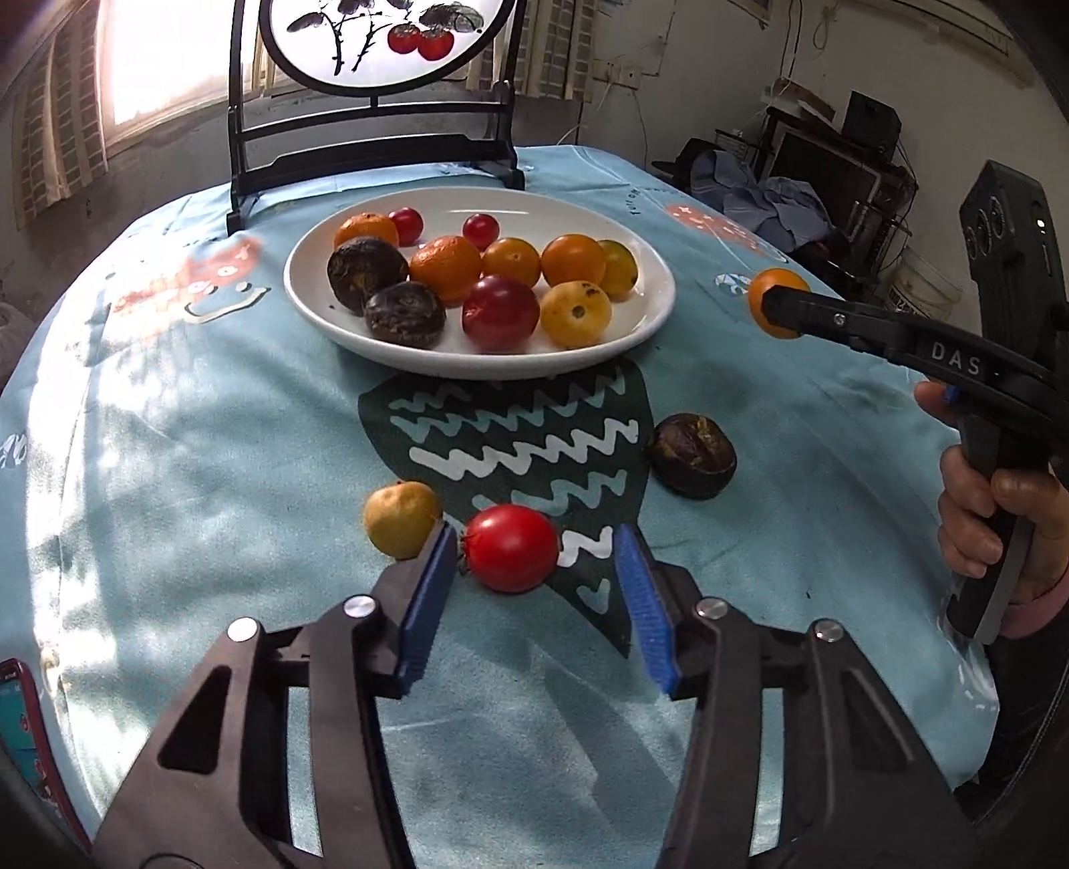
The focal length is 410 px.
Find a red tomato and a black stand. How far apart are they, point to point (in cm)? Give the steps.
Red tomato: at (511, 548), depth ≈ 12.7 cm
Black stand: at (374, 154), depth ≈ 39.6 cm
Gap in the image plane ≈ 41.5 cm
Depth gap = 39.6 - 12.7 = 26.9 cm
Straight-line distance = √(gap in the image plane² + depth gap²) = √(41.5² + 26.9²) = 49.5 cm
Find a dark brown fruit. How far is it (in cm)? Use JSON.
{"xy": [691, 454], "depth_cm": 16.7}
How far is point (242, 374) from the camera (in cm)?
18.3
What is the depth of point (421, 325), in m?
0.196
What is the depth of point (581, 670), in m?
0.120
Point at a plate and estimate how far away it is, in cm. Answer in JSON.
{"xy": [641, 327], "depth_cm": 21.2}
